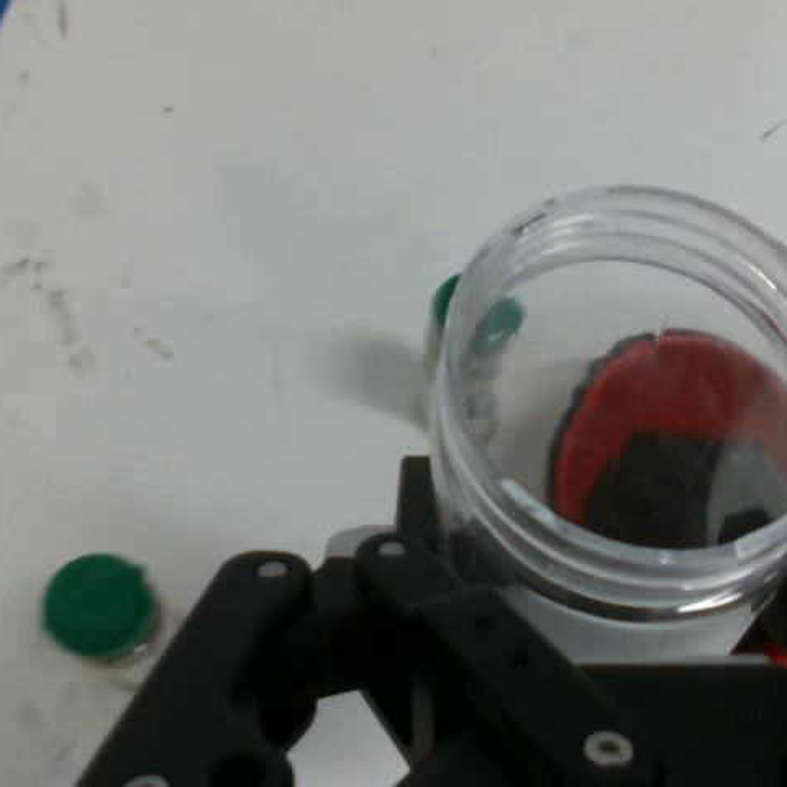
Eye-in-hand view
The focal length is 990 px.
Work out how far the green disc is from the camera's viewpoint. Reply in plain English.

35 centimeters from the camera.

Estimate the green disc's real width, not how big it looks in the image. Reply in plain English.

Looks like 4 centimeters.

